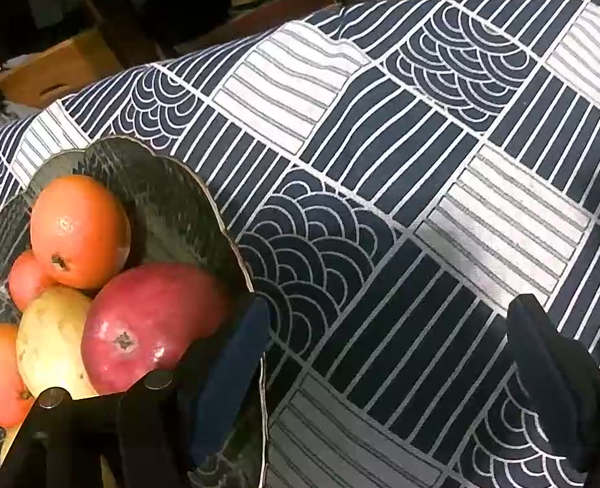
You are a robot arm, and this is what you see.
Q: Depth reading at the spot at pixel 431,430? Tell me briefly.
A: Its depth is about 144 mm.
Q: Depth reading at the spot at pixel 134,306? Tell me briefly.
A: Its depth is about 146 mm.
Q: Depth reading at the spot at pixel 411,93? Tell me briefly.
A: Its depth is about 200 mm.
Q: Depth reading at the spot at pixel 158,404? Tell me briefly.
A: Its depth is about 78 mm.
